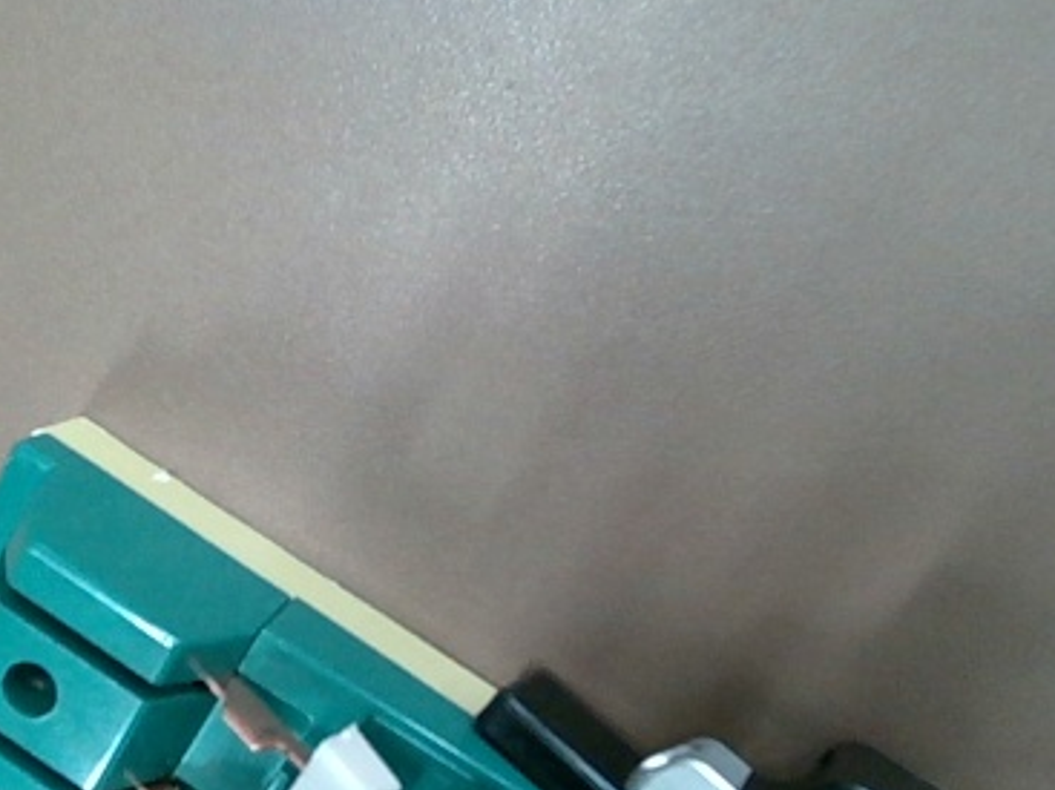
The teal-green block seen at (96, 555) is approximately 3.8 centimetres in width.
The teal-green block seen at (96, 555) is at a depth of 16.5 centimetres.
